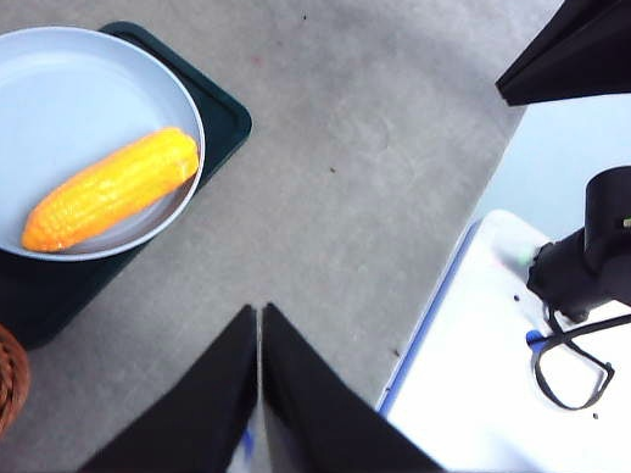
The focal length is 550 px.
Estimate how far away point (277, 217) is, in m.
0.47
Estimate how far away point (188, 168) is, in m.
0.42
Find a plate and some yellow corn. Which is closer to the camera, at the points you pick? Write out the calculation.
Plate: pixel (40, 100), depth: about 45.4 cm
Yellow corn: pixel (122, 184), depth: about 39.6 cm
Compare the depths: 39.6 < 45.4
Closer: yellow corn
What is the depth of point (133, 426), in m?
0.08
